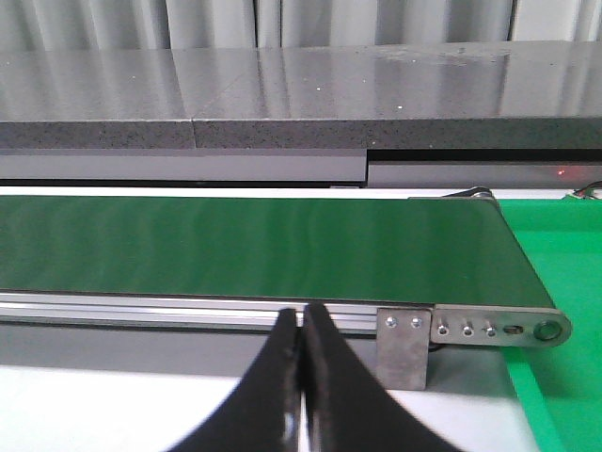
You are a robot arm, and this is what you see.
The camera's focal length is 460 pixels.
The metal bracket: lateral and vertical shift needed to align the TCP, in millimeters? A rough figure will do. Jog 65 millimetres to the right and 115 millimetres down.
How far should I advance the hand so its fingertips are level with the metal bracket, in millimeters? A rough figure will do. The metal bracket: 155 millimetres.
